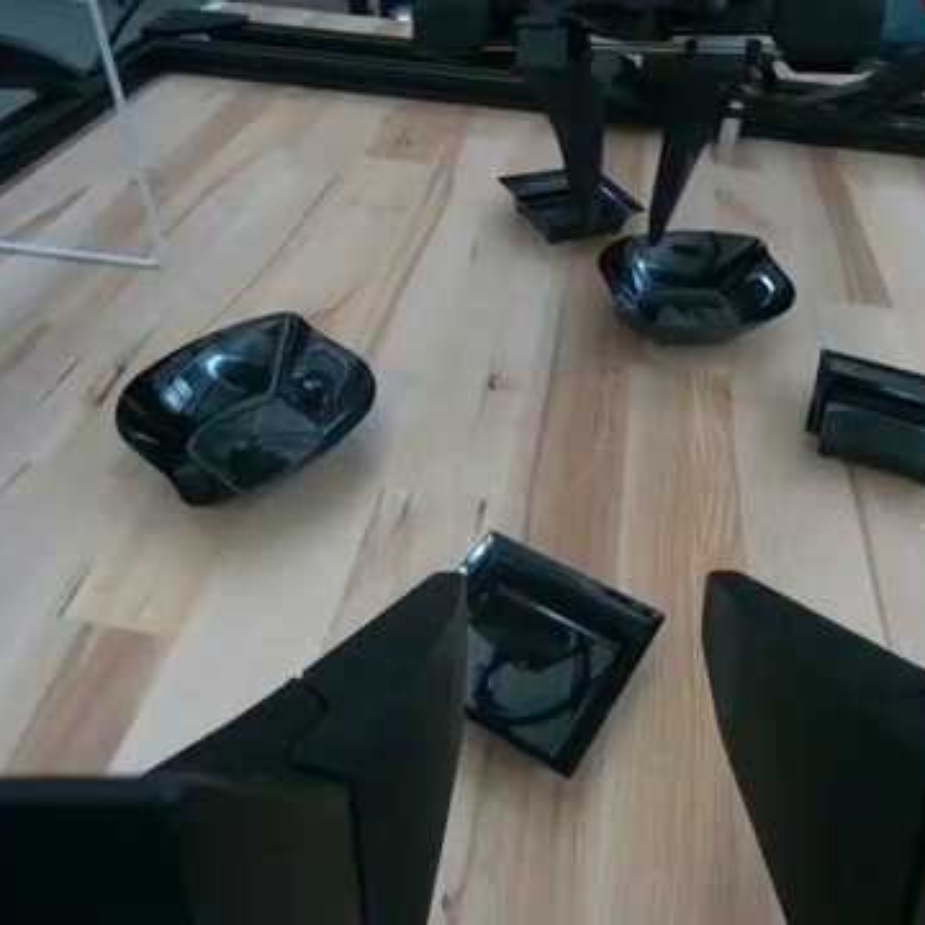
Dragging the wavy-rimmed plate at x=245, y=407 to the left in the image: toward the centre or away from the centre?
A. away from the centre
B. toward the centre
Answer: A
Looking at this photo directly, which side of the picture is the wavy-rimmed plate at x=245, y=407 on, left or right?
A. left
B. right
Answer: A
